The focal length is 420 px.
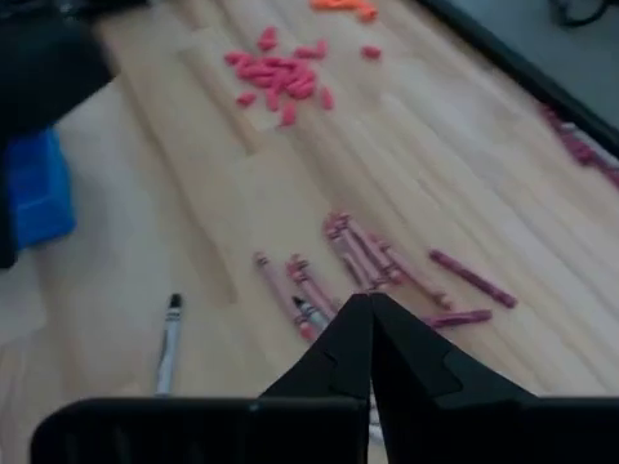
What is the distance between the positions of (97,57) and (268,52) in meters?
0.372

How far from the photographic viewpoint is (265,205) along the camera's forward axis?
0.392 metres

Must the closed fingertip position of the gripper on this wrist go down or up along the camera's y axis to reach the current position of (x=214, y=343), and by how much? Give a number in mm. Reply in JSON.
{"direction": "down", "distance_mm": 66}

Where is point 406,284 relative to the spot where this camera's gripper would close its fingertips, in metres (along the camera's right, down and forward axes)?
(0.064, 0.024, 0.235)

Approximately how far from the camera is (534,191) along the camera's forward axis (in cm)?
38.9

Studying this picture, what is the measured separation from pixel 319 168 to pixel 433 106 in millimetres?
154

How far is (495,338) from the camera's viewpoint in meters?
0.316

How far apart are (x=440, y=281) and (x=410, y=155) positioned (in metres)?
0.141

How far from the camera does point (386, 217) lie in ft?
1.245

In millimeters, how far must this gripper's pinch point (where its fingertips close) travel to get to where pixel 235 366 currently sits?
231

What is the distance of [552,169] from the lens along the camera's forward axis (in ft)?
1.320

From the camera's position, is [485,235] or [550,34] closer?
[485,235]

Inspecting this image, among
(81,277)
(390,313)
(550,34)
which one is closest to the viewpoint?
(390,313)

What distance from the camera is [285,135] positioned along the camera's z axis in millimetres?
438

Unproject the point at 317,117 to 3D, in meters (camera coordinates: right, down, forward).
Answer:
(0.010, -0.123, 0.452)

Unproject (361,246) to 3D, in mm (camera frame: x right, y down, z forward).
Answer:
(45, 13, 359)

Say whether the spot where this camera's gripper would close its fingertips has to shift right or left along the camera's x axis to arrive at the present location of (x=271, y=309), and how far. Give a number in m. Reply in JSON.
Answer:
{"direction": "left", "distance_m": 0.046}

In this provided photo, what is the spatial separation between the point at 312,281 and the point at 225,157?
0.545 feet

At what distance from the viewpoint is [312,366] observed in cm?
6.6

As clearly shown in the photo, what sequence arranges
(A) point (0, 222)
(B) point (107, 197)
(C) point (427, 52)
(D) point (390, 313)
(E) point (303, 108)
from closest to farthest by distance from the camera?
(D) point (390, 313) < (A) point (0, 222) < (B) point (107, 197) < (E) point (303, 108) < (C) point (427, 52)

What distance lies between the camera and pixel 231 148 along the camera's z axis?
43.1 cm

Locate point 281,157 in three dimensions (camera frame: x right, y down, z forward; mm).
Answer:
(-27, -74, 423)

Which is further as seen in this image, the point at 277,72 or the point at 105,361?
the point at 277,72

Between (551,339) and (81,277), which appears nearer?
(551,339)

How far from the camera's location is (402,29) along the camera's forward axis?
0.534m

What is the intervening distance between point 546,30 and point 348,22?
1.778 m

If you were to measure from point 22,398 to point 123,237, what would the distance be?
0.141 metres
